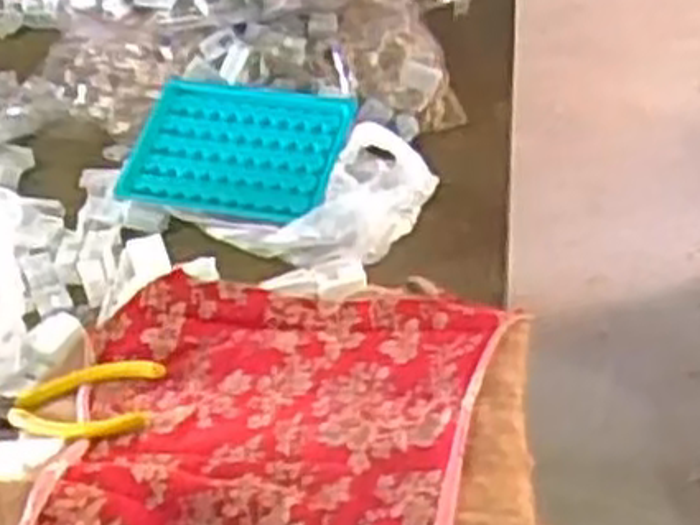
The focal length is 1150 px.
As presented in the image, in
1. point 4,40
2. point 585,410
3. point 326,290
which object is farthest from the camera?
point 585,410

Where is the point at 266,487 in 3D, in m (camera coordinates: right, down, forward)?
(-0.036, 0.096, 0.489)

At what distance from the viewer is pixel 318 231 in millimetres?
625

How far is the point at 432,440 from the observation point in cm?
50.7

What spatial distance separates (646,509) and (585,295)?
45.4 centimetres

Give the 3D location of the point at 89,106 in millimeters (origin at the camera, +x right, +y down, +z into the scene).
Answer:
(-172, -103, 761)

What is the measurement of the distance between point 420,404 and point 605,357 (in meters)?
1.148

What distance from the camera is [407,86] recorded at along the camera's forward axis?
0.744m

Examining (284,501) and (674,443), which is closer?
(284,501)

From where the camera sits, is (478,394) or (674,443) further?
(674,443)

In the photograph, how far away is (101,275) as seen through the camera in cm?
64.5

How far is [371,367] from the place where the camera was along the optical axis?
0.556 m

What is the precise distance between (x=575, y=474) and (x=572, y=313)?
1.138 ft

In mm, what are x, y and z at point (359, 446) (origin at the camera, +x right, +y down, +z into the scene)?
(4, 81, 506)

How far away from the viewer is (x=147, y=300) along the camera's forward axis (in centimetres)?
59.5

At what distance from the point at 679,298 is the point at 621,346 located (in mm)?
153

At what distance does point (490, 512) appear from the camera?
18.32 inches

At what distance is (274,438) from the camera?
52.1 cm

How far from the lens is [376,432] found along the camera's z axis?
515 millimetres

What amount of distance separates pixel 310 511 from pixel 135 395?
12.9 cm

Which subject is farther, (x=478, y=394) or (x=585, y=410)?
(x=585, y=410)

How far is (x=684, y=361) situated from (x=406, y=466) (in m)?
1.191

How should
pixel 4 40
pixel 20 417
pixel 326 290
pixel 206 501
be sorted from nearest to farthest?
pixel 206 501 < pixel 20 417 < pixel 326 290 < pixel 4 40
